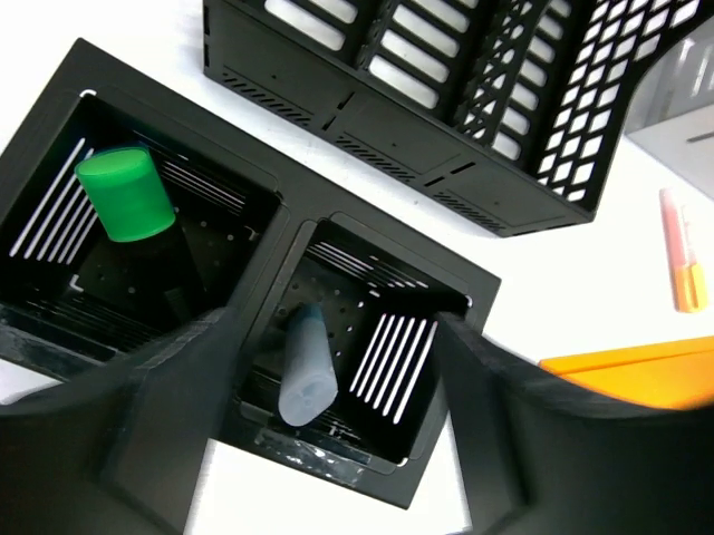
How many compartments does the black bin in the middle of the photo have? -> Two compartments
From where the camera sits, does the spot at x=292, y=505 lie nearer than the spot at x=99, y=358? -> nope
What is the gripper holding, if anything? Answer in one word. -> Nothing
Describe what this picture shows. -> A black divided bin on a white surface holds a dark cylinder with a green top and a grey cylindrical object, with a black slotted basket behind it, orange items to the right and blurry gripper fingers in the foreground.
which is nearer, the organizer at pixel x=384, y=246 or the spot at x=90, y=360
Tell me briefly. -> The spot at x=90, y=360, I think.
